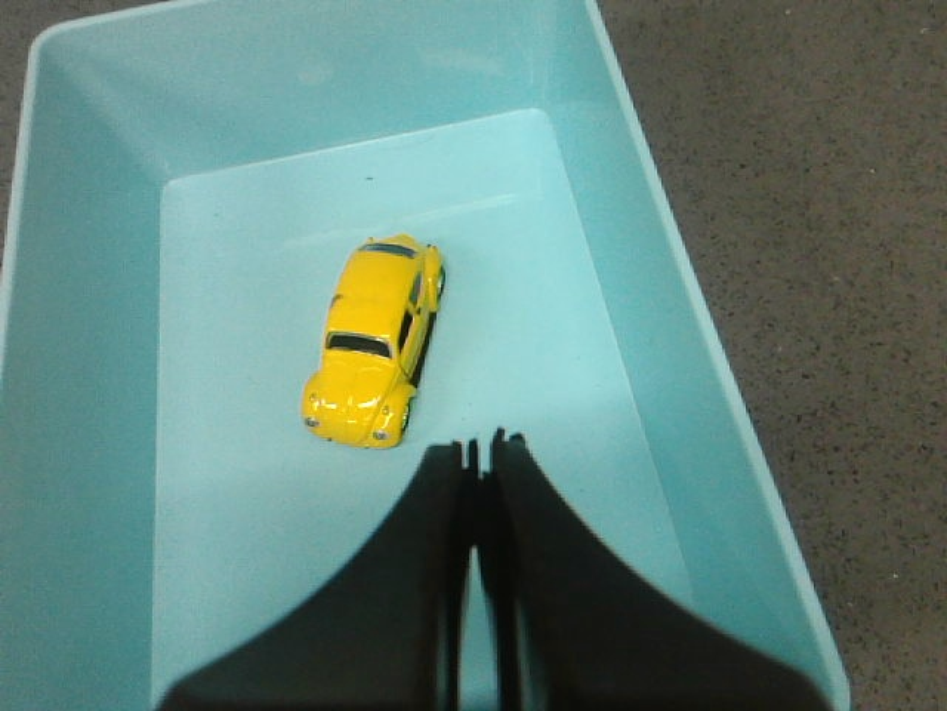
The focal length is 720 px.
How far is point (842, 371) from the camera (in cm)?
32.8
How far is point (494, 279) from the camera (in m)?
0.361
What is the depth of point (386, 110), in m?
0.388
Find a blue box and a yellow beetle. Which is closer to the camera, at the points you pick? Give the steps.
Blue box: at (215, 147), depth ≈ 39.0 cm
Yellow beetle: at (357, 400), depth ≈ 31.0 cm
Comparison: 31.0 < 39.0
Answer: yellow beetle
